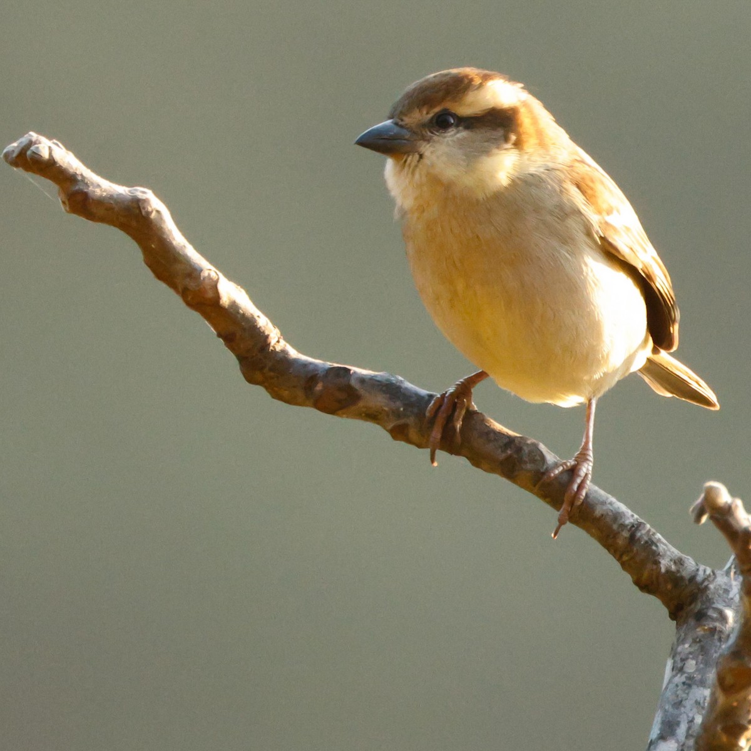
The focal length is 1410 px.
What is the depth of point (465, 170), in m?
0.334
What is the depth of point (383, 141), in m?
0.332
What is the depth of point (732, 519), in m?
0.235
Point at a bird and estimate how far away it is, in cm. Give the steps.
Pixel: (527, 255)
Edges: (422, 79), (591, 477)
Apparent size = √((591 − 422)² + (477 − 79)²) = 432 px
Physical size ≈ 10.3 cm
Depth = focal length × physical size ÷ apparent size = 1410 × 10.3 ÷ 432 = 33.6 cm
